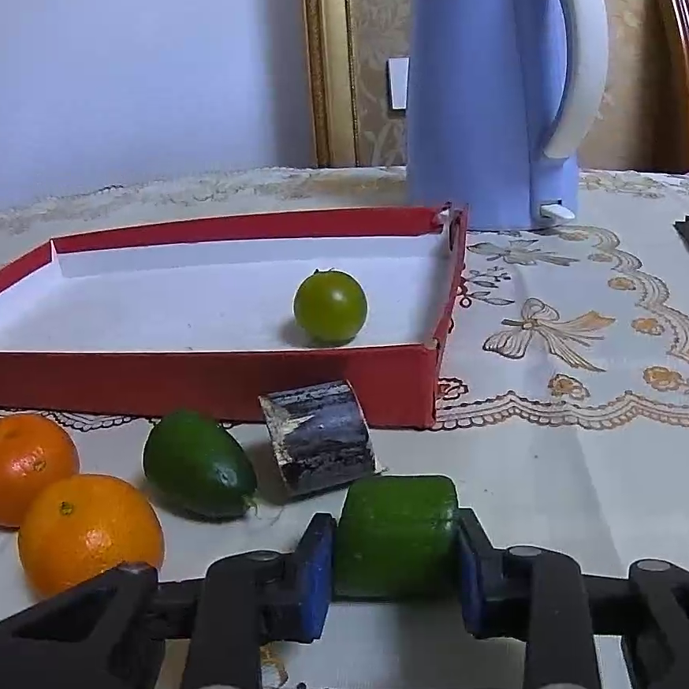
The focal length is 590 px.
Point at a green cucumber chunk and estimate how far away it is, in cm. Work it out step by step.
Position in the image: (395, 531)
Edge pixels: (395, 602), (396, 476)
Size in pixels = sqrt((396 - 395)**2 + (602 - 476)**2) = 126 px
Real size ~ 3.0 cm
Depth = focal length * real size / size in pixels = 590 * 3.0 / 126 = 14.0 cm
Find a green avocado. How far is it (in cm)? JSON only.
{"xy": [198, 464], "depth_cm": 17.7}
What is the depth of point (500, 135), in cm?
40.8
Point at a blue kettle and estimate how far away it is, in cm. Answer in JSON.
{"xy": [493, 90], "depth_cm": 39.3}
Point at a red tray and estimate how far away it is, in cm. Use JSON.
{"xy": [162, 378], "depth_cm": 22.4}
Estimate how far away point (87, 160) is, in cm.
96.9
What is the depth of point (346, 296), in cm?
27.2
